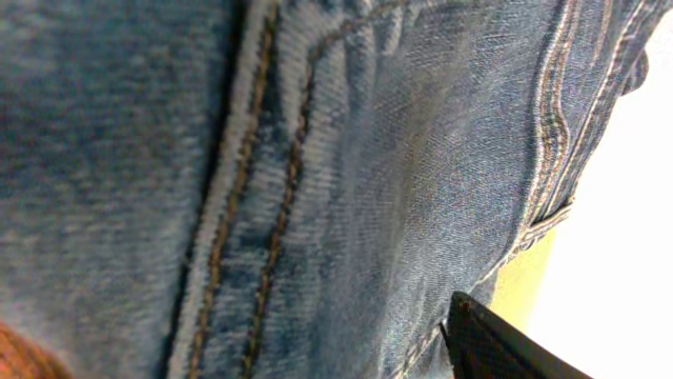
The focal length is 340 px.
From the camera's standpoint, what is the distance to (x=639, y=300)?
1.568ft

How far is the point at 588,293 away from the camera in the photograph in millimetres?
522

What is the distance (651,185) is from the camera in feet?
1.41

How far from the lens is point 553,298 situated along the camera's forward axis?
0.56m

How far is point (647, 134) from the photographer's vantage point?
1.355 feet

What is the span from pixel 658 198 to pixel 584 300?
194 millimetres

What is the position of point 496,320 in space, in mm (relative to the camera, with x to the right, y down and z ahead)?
(35, 28, 74)

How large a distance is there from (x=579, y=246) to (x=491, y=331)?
55.3 cm

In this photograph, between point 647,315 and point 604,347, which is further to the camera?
point 604,347

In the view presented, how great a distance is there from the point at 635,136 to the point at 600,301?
0.838 ft

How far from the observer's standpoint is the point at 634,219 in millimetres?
452

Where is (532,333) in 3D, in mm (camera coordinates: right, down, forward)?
(353, 258, 611)

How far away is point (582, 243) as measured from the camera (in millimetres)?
505

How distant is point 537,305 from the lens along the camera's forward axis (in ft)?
1.92

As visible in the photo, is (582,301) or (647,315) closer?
(647,315)

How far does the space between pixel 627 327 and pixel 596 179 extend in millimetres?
234

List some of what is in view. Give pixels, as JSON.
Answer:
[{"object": "denim", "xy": [314, 158]}]
